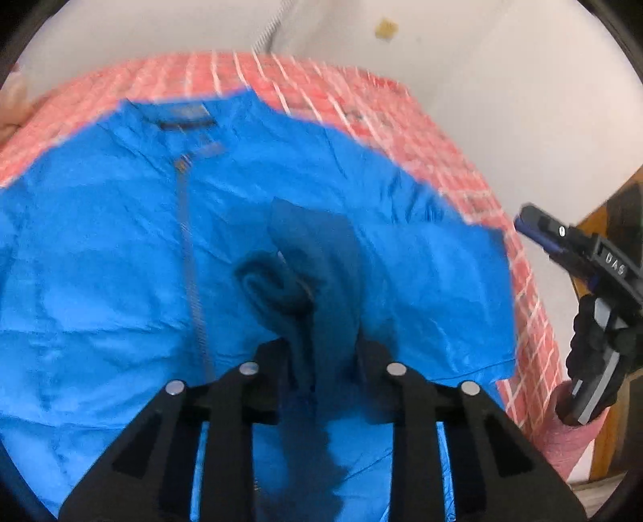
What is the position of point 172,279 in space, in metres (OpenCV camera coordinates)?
(-0.095, 0.010, 0.136)

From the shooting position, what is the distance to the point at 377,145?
0.33 metres

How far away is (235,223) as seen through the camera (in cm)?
17.4

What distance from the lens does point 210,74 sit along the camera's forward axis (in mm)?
292

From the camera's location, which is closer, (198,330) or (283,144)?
(198,330)

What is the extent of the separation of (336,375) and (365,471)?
0.07 m

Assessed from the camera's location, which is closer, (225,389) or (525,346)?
(225,389)

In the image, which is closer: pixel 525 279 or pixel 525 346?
pixel 525 346

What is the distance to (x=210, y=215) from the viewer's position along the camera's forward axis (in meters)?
0.17

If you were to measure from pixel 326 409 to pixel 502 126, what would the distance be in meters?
1.33

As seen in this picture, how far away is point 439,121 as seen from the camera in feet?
3.70

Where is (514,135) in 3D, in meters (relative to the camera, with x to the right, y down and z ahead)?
(0.891, -0.599, 0.773)

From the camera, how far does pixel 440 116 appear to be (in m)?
1.11

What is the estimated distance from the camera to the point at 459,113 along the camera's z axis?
1.00 m

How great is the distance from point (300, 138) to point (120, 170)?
18.4 cm

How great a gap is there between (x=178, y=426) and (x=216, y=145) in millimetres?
226

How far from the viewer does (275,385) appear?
7.1cm
